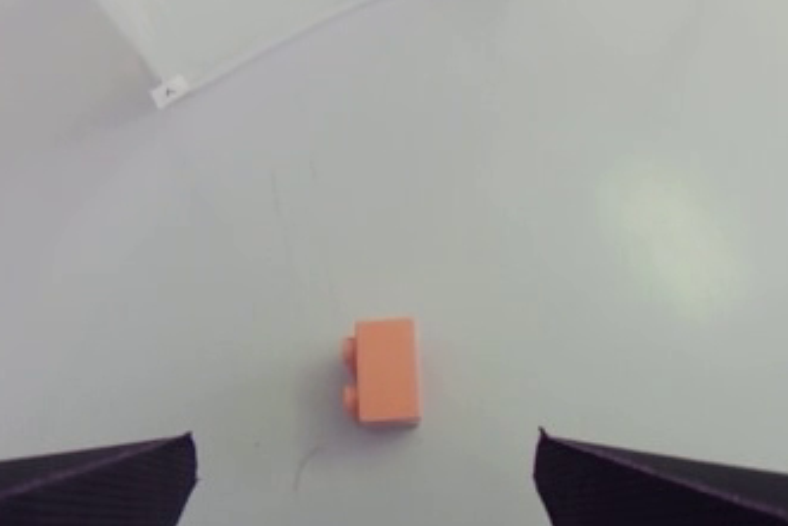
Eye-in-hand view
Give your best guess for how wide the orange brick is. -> 21 mm wide.
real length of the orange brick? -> close to 33 mm
